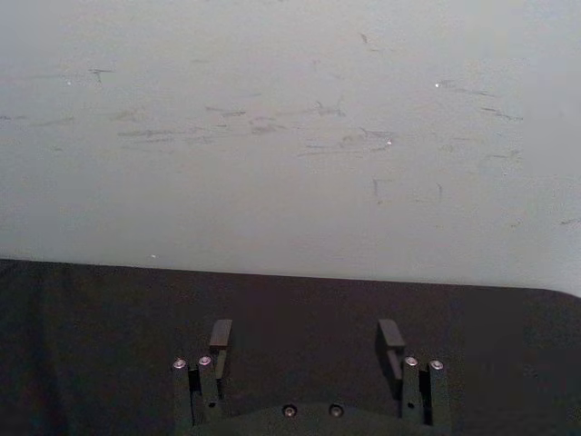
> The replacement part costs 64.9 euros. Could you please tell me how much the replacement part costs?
64.9 euros
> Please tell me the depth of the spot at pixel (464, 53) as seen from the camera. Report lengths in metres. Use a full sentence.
Looking through the camera, the spot at pixel (464, 53) is about 0.295m away.
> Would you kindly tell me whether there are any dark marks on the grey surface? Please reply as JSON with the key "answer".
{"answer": "yes"}
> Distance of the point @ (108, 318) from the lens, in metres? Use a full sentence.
Looking through the camera, the point @ (108, 318) is about 0.346m away.
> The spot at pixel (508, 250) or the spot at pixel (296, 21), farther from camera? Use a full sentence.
Between the spot at pixel (296, 21) and the spot at pixel (508, 250), the one that lies farther from the camera is the spot at pixel (508, 250).
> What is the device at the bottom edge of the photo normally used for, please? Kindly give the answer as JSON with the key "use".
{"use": "gripping and holding objects"}
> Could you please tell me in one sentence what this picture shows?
The picture shows a black two-fingered gripper in front of a dark area, with a scuffed, plain grey surface filling the upper part of the view.
